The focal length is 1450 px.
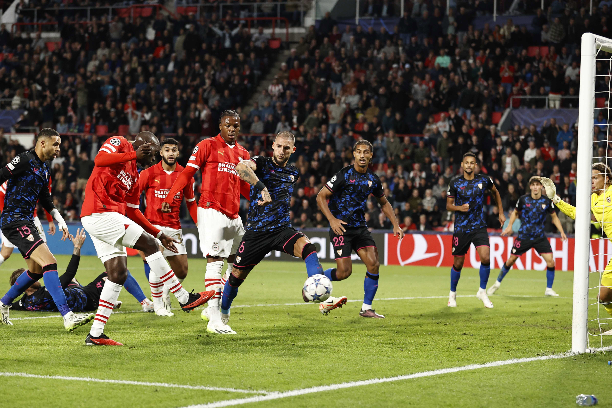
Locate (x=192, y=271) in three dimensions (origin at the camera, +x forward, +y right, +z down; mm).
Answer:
(33748, -2644, 1583)

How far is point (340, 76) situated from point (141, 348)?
1444 inches

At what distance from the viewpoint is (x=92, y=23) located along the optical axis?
61616 millimetres

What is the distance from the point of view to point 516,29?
155 ft

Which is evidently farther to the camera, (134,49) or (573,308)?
(134,49)

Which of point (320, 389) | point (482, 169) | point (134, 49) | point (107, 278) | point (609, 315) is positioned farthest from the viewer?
point (134, 49)

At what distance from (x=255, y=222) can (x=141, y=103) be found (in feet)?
123

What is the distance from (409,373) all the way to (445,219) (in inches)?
1119

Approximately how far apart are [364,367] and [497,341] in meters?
3.55

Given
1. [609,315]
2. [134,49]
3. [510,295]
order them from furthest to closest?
[134,49], [510,295], [609,315]

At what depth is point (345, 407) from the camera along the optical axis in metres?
9.30

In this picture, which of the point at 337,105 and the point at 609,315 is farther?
the point at 337,105

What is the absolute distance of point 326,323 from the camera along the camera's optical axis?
58.6 feet

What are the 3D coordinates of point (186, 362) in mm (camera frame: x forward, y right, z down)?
(12288, -1010, 1345)

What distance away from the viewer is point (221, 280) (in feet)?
57.7

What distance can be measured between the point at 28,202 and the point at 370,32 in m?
36.5

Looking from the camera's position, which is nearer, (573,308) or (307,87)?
(573,308)

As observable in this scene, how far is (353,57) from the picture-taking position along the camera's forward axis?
50282 mm

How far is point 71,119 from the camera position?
177 ft

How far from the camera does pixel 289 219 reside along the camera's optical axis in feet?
51.4

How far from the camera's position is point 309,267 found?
48.4 feet

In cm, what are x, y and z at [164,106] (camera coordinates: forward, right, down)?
(5150, -502, -347)

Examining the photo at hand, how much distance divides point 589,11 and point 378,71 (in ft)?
23.3
